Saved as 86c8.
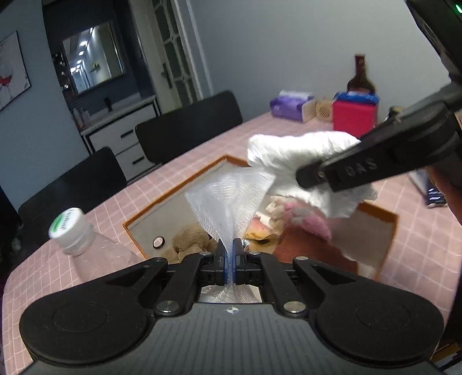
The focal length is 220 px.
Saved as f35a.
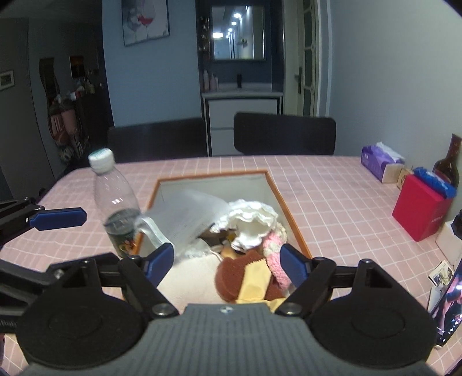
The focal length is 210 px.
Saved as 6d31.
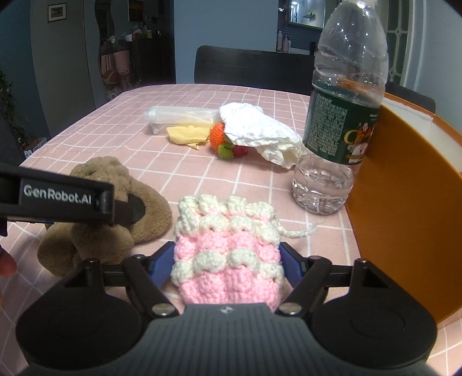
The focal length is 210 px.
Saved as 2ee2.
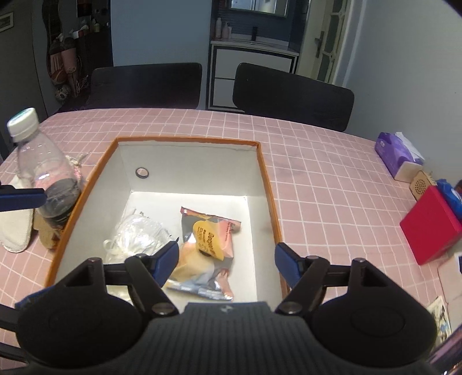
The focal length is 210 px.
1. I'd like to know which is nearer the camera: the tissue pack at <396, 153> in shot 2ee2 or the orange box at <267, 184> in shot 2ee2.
The orange box
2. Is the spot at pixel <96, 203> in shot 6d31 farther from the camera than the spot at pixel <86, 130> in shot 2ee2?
No
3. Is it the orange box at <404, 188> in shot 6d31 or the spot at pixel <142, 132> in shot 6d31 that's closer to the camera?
The orange box at <404, 188> in shot 6d31
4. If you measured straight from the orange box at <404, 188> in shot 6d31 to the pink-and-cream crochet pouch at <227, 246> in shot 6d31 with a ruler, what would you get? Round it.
13 centimeters
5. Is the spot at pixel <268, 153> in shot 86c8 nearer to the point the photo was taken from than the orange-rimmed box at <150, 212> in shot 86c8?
Yes
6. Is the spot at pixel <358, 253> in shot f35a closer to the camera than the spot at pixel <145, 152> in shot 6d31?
No
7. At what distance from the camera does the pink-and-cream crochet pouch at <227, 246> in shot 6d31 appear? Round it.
12 centimeters
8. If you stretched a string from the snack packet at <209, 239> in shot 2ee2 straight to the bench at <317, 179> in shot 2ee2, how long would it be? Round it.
29 centimeters
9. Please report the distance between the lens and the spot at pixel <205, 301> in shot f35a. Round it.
26 centimeters
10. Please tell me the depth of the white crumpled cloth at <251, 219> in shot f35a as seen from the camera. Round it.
29 centimeters
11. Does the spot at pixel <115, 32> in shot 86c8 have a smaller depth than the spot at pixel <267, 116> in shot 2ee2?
No
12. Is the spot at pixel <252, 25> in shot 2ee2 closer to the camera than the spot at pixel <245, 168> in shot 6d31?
No
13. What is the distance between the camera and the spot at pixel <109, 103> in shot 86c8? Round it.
192 centimeters
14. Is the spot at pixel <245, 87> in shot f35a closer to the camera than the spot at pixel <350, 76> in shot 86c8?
No
